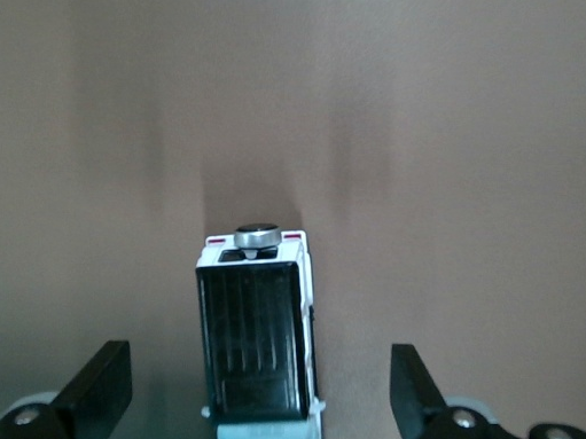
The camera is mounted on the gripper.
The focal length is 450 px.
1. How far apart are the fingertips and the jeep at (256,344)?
About 0.6in.
